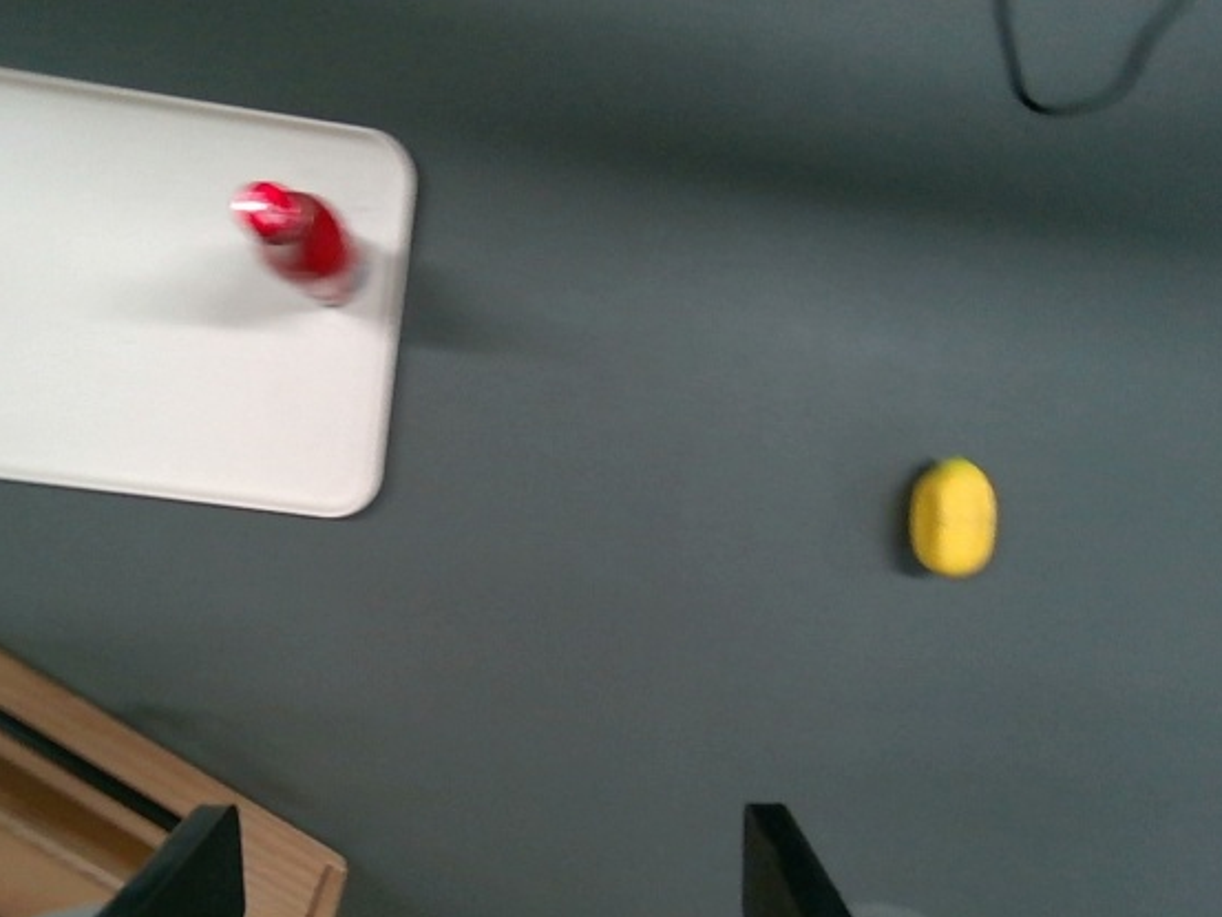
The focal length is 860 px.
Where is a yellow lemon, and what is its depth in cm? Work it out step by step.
Pixel: (953, 520)
Opposite edges: (952, 458), (952, 577)
Size in the image = 577 - 458 = 119 px
Actual size: about 8.6 cm
Depth = focal length * actual size / size in the image = 860 * 8.6 / 119 = 62.2 cm
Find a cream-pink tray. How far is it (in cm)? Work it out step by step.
Pixel: (43, 308)
Opposite edges: (76, 486), (123, 91)
Size in the image = sqrt((123 - 76)^2 + (486 - 91)^2) = 398 px
Actual size: about 26.7 cm
Depth = focal length * actual size / size in the image = 860 * 26.7 / 398 = 57.7 cm
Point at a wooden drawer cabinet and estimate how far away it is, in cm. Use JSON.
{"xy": [18, 860], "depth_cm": 44.3}
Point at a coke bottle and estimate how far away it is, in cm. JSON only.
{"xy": [297, 237], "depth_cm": 43.7}
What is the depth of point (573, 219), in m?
0.595
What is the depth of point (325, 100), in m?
0.570
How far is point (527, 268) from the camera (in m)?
0.597
